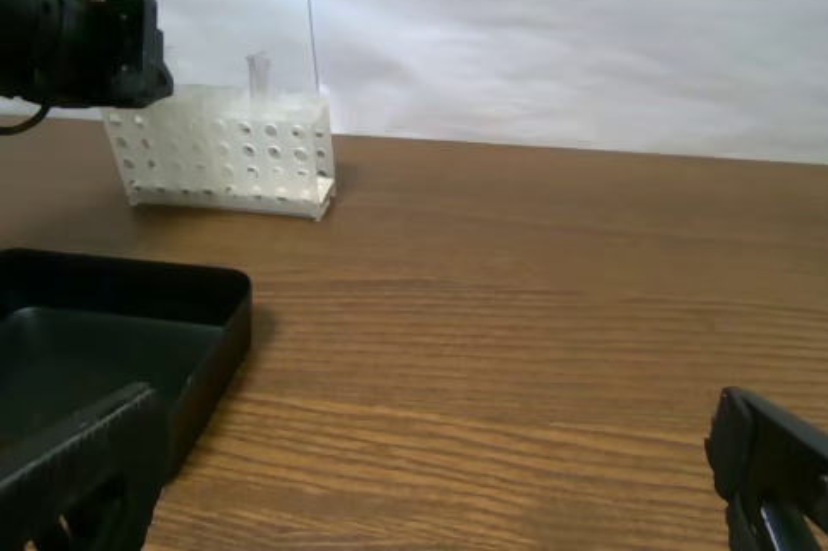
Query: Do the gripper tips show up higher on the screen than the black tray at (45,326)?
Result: no
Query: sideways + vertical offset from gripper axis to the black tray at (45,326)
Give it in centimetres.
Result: 25.5 to the left; 14.0 down
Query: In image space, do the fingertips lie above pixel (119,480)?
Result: yes
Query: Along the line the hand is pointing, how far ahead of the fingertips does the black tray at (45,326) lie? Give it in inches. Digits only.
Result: 8.4
